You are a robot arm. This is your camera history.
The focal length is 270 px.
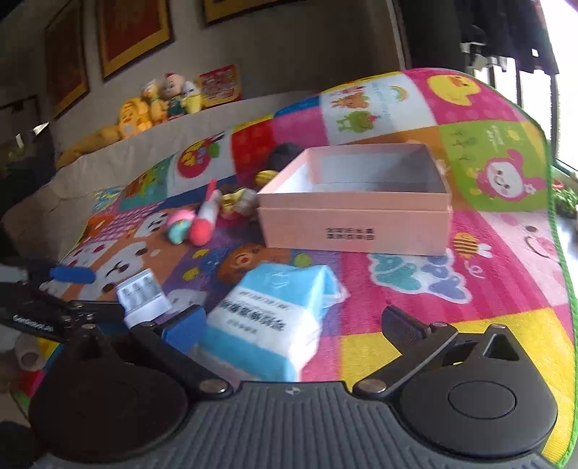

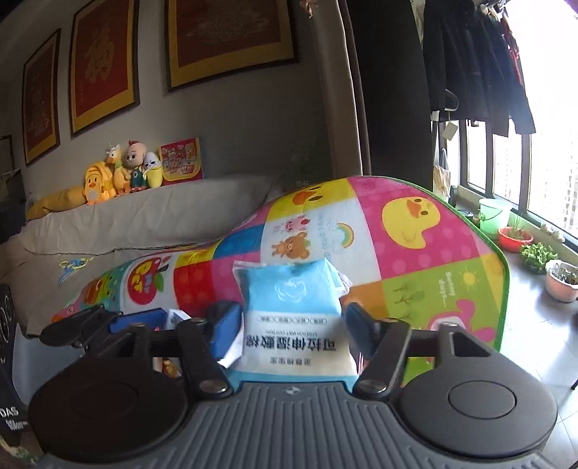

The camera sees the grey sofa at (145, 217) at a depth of 119.1cm.
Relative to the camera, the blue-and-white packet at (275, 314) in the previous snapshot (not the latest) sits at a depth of 16.2cm.
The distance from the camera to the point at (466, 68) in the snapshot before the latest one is 72.3cm.
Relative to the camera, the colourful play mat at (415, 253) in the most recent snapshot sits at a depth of 43.5cm.
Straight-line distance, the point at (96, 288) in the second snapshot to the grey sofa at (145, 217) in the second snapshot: 65.1cm.
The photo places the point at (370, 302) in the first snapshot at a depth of 21.7cm.
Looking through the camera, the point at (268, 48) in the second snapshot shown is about 103.5cm away.
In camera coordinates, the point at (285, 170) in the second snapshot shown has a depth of 114.6cm.
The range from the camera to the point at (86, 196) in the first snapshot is 143.5cm.
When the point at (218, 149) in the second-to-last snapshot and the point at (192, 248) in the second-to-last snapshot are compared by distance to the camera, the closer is the point at (192, 248) in the second-to-last snapshot.
